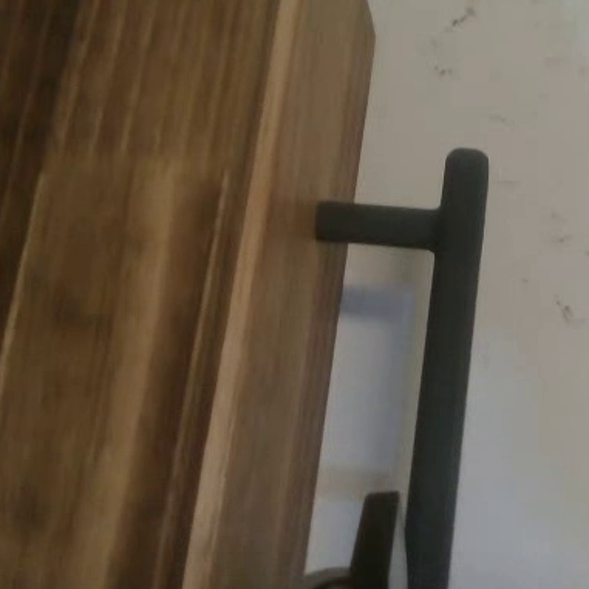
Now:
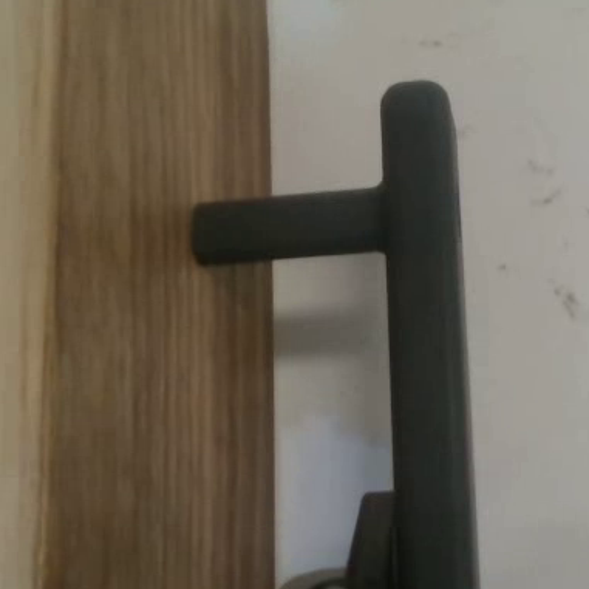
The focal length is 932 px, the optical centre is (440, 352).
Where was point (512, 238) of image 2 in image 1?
[533, 263]
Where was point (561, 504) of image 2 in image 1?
[540, 446]
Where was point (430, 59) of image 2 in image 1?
[494, 130]
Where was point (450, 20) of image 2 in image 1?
[511, 106]
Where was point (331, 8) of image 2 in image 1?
[429, 82]
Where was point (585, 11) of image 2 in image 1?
out of view
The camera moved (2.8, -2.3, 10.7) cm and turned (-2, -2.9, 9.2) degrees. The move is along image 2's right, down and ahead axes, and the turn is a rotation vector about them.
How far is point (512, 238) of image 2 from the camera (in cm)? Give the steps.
Same point in image 1: (533, 263)
Lens distortion: small
Without the rotation = (533, 263) rotated by (2, 2.9, -9.2) degrees = (563, 212)
Disparity in x = 563 − 512 = 51 px
Pixels from centre = 563 − 440 = 123 px
Depth = (focal length × move right − pixels from centre × move ahead) ÷ disparity = (932 × 2.8 − 123 × 10.7) ÷ 51 = (2609.6 − 1316.1) ÷ 51 = 1293.5 ÷ 51 = 25.4 cm
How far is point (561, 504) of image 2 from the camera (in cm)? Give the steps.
Same point in image 1: (540, 446)
Lens distortion: small
Without the rotation = (540, 446) rotated by (2, 2.9, -9.2) degrees = (599, 393)
Disparity in y = 393 − 504 = -111 px
Pixels from centre = 393 − 352 = 41 px
Depth = (focal length × move down − pixels from centre × move ahead) ÷ disparity = (932 × (-2.3) − 41 × 10.7) ÷ (-111) = (-2143.6 − 438.7) ÷ (-111) = -2582.3 ÷ (-111) = 23.3 cm
